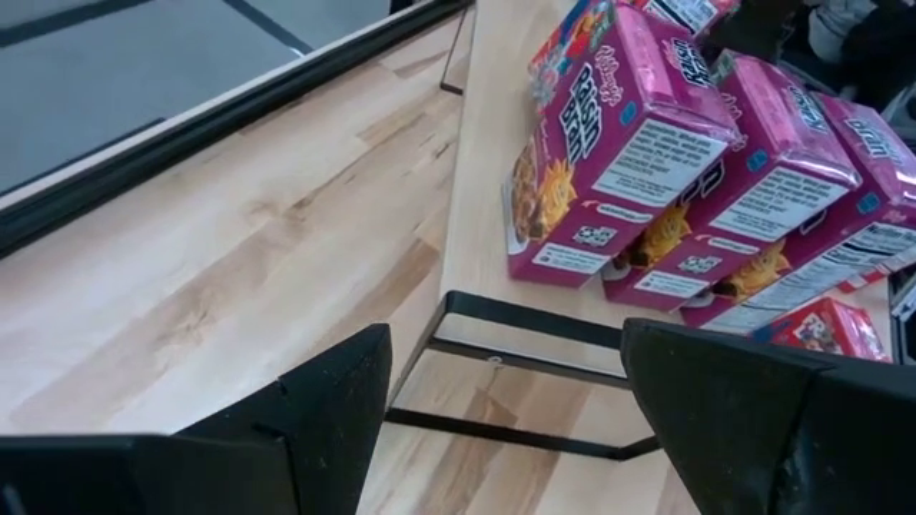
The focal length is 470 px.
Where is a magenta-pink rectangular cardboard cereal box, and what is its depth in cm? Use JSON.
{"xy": [860, 231], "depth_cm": 19.0}
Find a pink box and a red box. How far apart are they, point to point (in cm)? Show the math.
Pink box: at (637, 129), depth ≈ 16.8 cm
Red box: at (827, 328), depth ≈ 38.0 cm
Offset across the image ≈ 26.1 cm
Depth offset = 38.0 − 16.8 = 21.2 cm
Straight-line distance = √(offset across the image² + depth offset²) = √(26.1² + 21.2²) = 33.6 cm
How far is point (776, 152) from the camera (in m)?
0.175
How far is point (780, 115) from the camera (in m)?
0.186
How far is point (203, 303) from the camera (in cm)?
33.5
